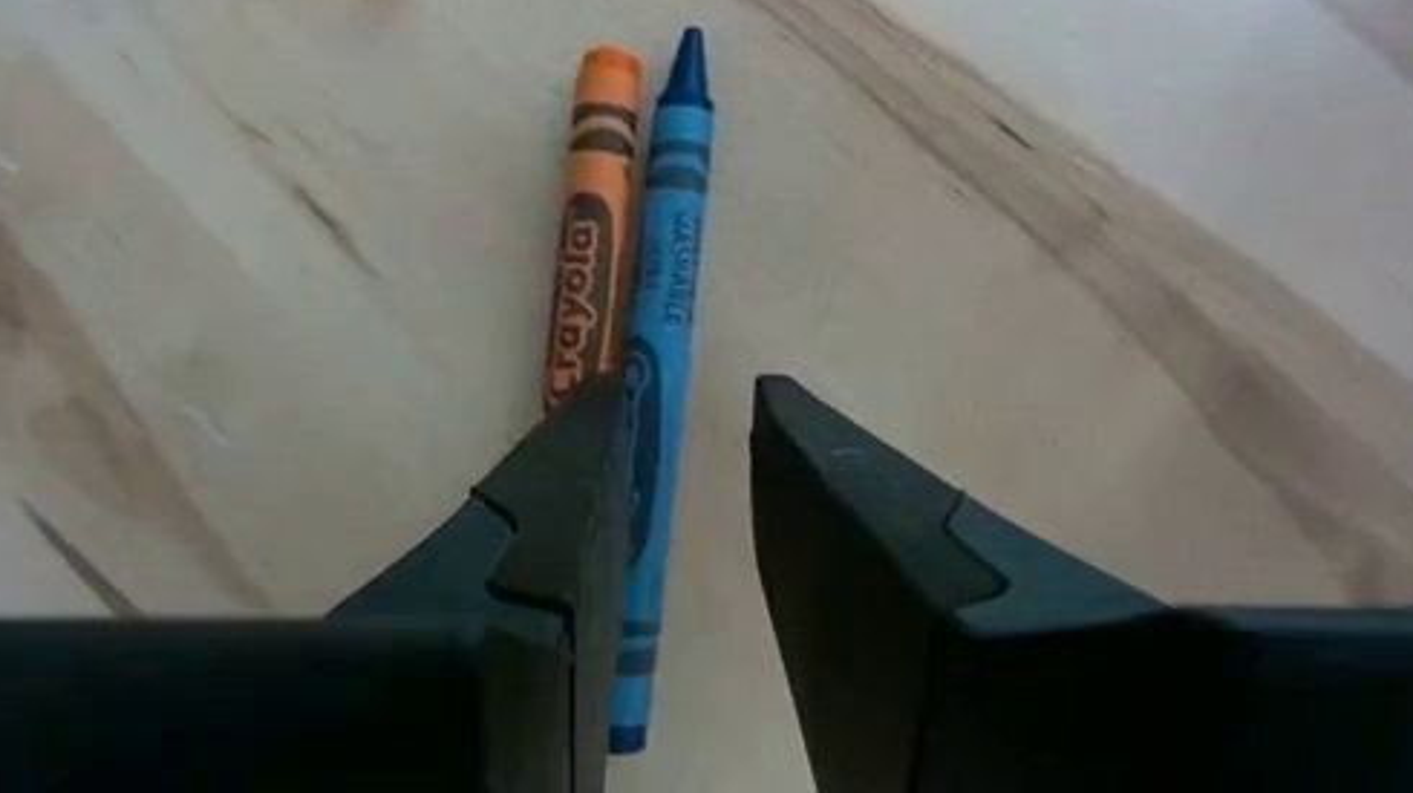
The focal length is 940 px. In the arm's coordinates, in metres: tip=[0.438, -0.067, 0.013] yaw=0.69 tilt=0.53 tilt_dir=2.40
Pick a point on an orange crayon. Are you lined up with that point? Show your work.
Orange crayon: pixel (592, 232)
Spot straight below the gripper: (700, 428)
Gap right in the picture: about -0.013 m
Gap up in the picture: about 0.025 m
Picture right, in the arm's axes = (cos(yaw), sin(yaw)) = (cos(0.69), sin(0.69)) = (0.771, 0.637)
Picture up, in the arm's axes = (-sin(yaw), cos(yaw)) = (-0.637, 0.771)
Move = gap right * picture right + gap up * picture up = -0.013 * (0.771, 0.637) + 0.025 * (-0.637, 0.771) = (-0.026, 0.011) m
New position = tip + move = (0.438, -0.067) + (-0.026, 0.011) = (0.412, -0.056) m
Distance to move = sqrt((-0.026)^2 + 0.011^2) = 0.028 m
Lined up (within 0.02 m)? 0.028 >= 0.02, so no
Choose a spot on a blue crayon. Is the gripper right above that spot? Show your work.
Blue crayon: pixel (661, 361)
Spot straight below the gripper: (700, 428)
Gap right in the picture: about -0.004 m
Gap up in the picture: about 0.009 m
Picture right, in the arm's axes = (cos(yaw), sin(yaw)) = (cos(0.69), sin(0.69)) = (0.771, 0.637)
Picture up, in the arm's axes = (-sin(yaw), cos(yaw)) = (-0.637, 0.771)
Move = gap right * picture right + gap up * picture up = -0.004 * (0.771, 0.637) + 0.009 * (-0.637, 0.771) = (-0.009, 0.004) m
New position = tip + move = (0.438, -0.067) + (-0.009, 0.004) = (0.429, -0.063) m
Distance to move = sqrt((-0.009)^2 + 0.004^2) = 0.010 m
Lined up (within 0.02 m)? 0.010 < 0.02, so yes
